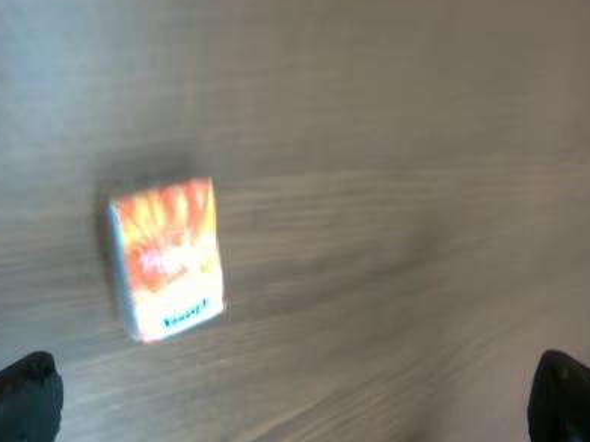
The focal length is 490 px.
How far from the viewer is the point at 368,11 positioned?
11.49 inches

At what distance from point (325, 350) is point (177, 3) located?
23.0 cm

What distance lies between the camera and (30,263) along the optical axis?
0.698 ft

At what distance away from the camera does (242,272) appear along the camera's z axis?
0.279 meters

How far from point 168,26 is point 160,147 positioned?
0.187ft

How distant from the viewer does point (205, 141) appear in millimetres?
249

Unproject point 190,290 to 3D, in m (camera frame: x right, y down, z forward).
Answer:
(-0.050, 0.033, 0.234)

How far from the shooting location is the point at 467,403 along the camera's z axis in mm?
448

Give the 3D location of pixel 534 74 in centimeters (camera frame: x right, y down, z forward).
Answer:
(19.4, -11.9, 40.3)

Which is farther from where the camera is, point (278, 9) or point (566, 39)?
point (566, 39)

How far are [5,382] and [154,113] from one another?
17.5cm

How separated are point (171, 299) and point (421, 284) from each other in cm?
21.2

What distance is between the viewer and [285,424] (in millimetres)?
325

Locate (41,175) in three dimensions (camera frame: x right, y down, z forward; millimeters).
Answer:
(-111, -20, 207)

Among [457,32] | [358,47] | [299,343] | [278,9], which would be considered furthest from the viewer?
[457,32]

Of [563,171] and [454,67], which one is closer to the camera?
[454,67]

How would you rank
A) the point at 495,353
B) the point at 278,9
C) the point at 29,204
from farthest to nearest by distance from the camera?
1. the point at 495,353
2. the point at 278,9
3. the point at 29,204

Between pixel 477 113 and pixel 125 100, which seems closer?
pixel 125 100

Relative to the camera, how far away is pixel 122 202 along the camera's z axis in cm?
20.7

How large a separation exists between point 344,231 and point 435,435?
0.227 metres

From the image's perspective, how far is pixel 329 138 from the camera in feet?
0.968

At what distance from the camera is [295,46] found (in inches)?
10.52

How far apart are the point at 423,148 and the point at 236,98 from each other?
0.496 feet
